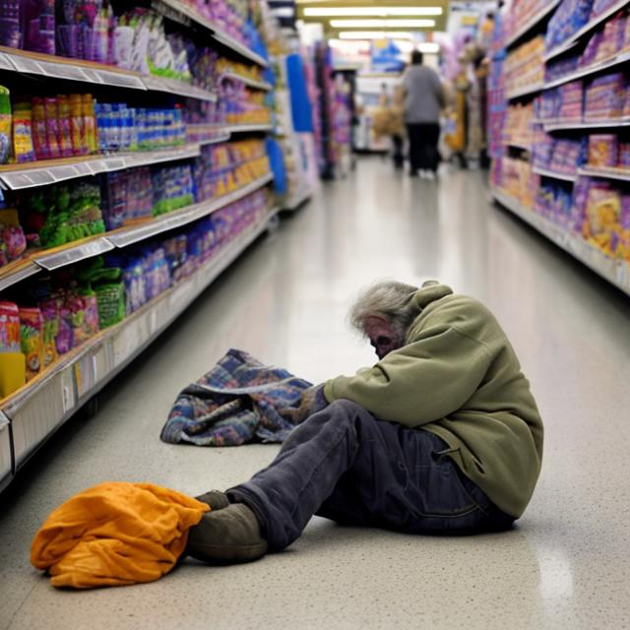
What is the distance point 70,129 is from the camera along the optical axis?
3344 millimetres

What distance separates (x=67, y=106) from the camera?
332 centimetres

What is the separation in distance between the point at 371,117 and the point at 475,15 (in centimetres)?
494

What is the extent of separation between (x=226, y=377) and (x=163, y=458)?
1.49 feet

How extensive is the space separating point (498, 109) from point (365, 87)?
12933mm

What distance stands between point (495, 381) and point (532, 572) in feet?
1.41

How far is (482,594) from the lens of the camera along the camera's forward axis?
2068 mm

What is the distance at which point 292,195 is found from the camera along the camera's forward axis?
10836 millimetres

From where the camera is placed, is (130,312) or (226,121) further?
(226,121)

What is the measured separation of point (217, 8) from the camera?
21.2 ft

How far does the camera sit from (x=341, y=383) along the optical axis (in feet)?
7.64

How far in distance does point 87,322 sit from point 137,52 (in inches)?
54.2

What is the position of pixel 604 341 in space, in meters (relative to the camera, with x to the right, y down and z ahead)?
(1.30, 0.12, 4.51)

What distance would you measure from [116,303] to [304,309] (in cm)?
178

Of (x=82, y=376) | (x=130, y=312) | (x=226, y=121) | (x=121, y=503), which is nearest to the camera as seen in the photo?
(x=121, y=503)

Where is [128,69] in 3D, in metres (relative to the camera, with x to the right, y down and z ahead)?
(-0.74, -0.98, 3.99)

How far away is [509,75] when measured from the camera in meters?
10.7

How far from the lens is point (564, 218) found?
6770mm

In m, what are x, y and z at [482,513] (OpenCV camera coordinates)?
(0.39, 0.46, 2.34)

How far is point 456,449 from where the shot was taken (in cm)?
229

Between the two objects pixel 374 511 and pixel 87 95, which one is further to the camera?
pixel 87 95

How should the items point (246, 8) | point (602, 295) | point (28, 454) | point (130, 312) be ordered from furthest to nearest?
point (246, 8), point (602, 295), point (130, 312), point (28, 454)

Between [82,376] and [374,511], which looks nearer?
[374,511]
